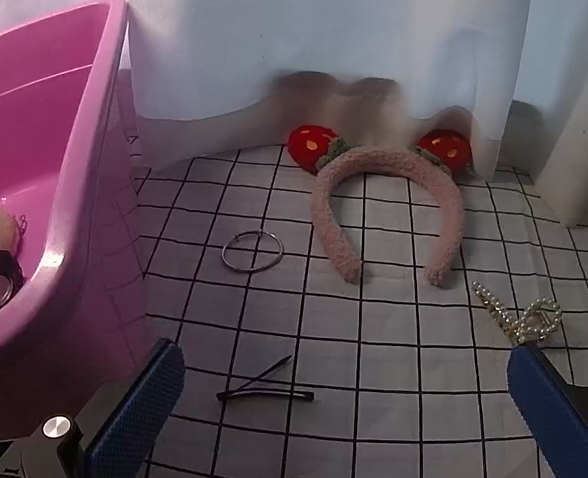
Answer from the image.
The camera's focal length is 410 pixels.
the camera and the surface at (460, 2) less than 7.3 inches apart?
No.
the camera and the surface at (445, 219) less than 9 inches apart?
No.
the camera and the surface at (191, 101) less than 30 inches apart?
Yes.
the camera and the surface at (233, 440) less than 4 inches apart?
No.
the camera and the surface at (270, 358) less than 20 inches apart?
Yes.
